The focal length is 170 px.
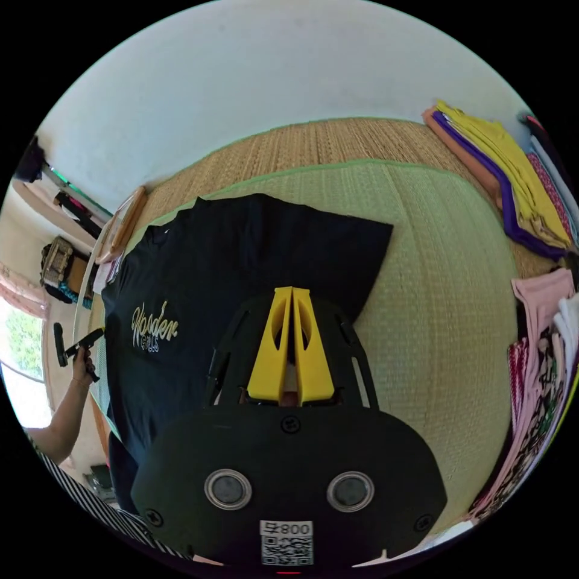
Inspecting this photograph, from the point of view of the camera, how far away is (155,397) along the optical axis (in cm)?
31.7

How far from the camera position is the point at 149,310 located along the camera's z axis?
0.397 meters
